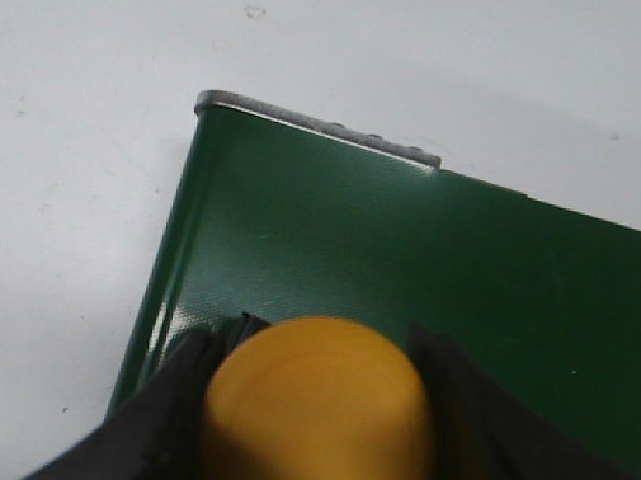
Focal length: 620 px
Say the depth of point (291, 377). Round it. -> 10cm
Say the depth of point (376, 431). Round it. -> 10cm
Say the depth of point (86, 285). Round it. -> 24cm
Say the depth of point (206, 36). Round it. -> 27cm
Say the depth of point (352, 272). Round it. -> 19cm
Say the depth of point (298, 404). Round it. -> 10cm
